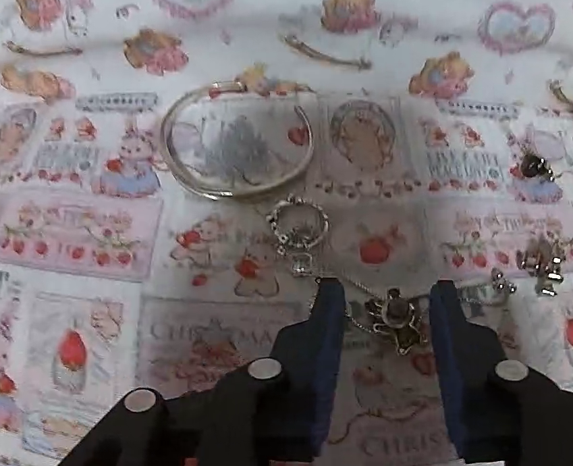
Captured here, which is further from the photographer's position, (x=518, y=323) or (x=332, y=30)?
(x=332, y=30)

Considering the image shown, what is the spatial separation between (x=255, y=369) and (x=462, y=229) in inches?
4.06

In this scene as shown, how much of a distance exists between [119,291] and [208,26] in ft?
0.344

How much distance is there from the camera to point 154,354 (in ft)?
0.415

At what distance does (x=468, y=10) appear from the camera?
0.442 ft

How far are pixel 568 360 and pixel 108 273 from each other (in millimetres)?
166

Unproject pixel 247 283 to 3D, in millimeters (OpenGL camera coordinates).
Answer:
(-14, -17, -140)

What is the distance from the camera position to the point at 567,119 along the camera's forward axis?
178 mm

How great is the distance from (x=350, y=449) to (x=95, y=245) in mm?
111

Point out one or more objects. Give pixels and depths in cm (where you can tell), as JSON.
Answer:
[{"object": "dark bear pendant", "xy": [395, 319], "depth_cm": 13.2}, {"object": "silver bangle", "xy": [237, 156]}, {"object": "ring", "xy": [299, 221]}, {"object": "dark stud", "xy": [534, 166], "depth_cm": 16.3}]

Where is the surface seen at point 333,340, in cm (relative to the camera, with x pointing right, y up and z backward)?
(1.0, -2.5, -9.4)

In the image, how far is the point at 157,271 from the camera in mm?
141

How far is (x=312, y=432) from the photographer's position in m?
0.069

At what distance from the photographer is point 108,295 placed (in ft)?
0.443

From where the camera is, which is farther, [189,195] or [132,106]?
[132,106]

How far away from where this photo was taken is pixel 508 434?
0.062 metres

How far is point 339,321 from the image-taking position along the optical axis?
10.0 cm

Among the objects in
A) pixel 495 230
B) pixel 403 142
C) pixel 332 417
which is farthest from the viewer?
pixel 403 142
